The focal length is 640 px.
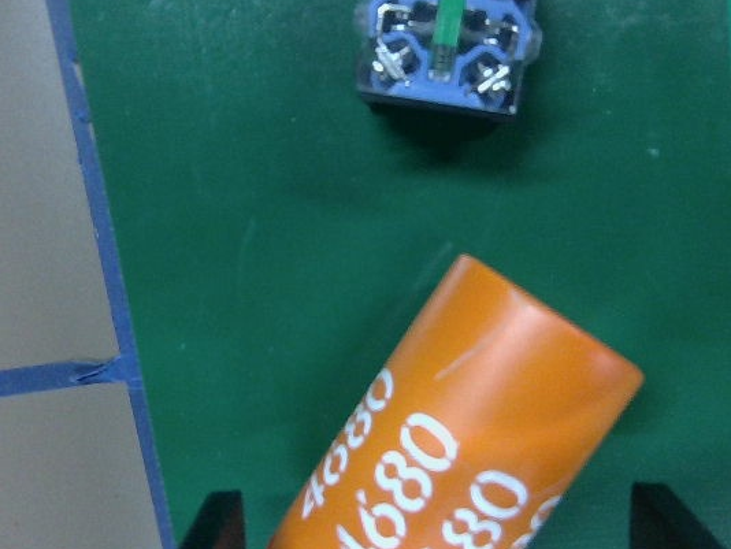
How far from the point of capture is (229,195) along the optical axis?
151mm

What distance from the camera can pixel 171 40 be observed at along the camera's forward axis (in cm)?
14.7

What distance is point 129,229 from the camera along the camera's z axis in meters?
0.15

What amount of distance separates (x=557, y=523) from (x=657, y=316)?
56mm

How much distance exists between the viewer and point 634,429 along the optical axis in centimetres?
15.1

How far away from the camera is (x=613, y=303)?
148 millimetres

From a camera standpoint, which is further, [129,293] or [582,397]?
[129,293]

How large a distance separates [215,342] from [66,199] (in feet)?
0.34

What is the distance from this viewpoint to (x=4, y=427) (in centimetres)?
23.7

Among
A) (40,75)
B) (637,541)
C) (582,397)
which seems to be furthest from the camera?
(40,75)

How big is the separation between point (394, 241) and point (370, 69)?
0.04 meters

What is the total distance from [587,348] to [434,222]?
50 millimetres

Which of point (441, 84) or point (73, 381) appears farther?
point (73, 381)

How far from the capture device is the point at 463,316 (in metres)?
0.12

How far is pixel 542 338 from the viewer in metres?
0.11

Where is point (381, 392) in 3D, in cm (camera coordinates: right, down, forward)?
(0.3, 2.4, 12.8)

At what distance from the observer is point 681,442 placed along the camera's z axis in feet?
0.49

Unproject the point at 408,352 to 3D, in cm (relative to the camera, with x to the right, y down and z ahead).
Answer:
(0.9, 1.6, 12.7)

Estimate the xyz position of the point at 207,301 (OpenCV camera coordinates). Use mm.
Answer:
(-38, 7, 154)

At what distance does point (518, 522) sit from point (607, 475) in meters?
0.04

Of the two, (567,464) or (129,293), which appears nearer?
(567,464)

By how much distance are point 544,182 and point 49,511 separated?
0.703ft

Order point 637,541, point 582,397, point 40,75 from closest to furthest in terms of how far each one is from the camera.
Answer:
point 582,397 < point 637,541 < point 40,75
